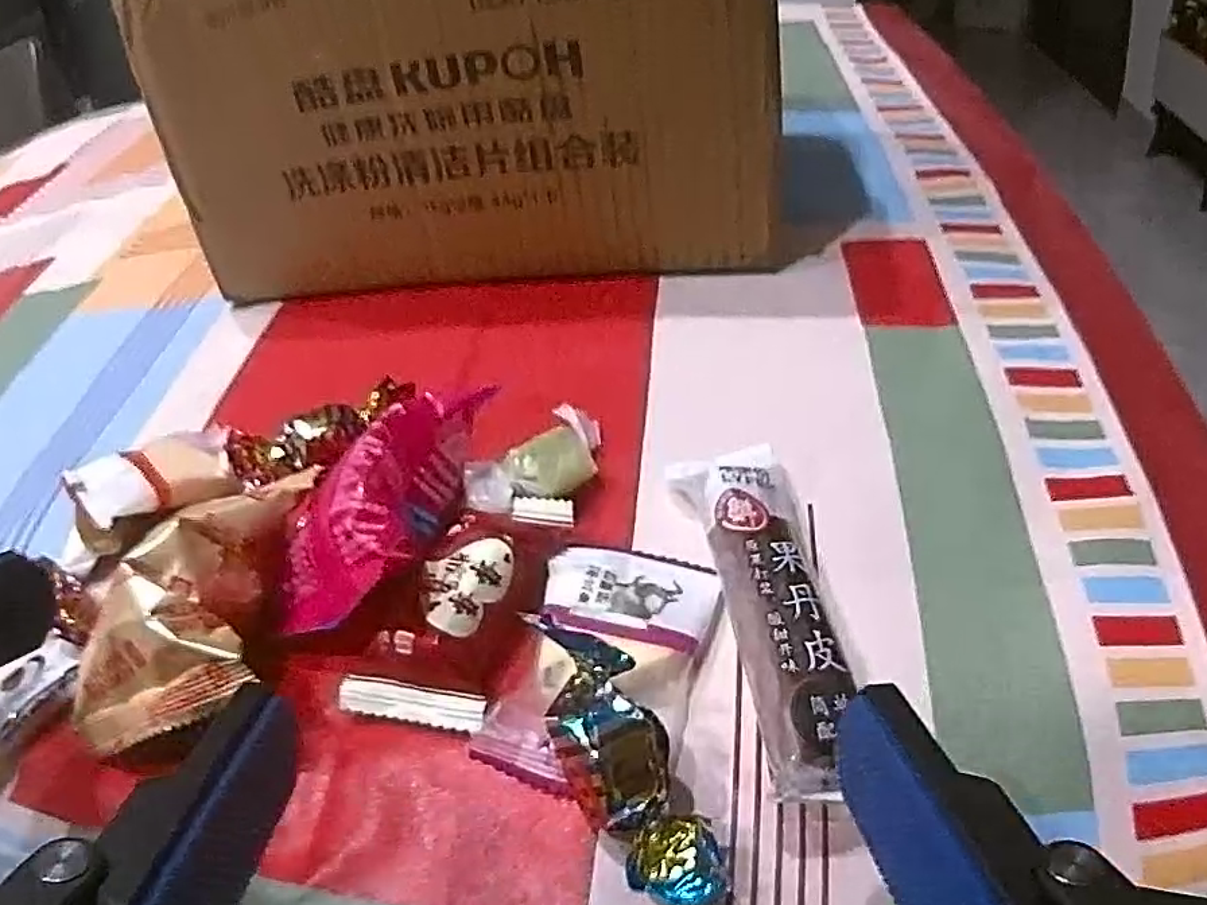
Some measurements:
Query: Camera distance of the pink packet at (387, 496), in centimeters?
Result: Roughly 18.9 centimeters.
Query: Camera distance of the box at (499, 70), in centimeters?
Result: Roughly 25.1 centimeters.
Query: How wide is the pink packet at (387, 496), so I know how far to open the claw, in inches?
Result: Roughly 1.2 inches.
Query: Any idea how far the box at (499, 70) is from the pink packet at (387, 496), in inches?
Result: Roughly 5.9 inches.
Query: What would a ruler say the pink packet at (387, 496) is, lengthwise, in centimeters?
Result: Roughly 8.2 centimeters.
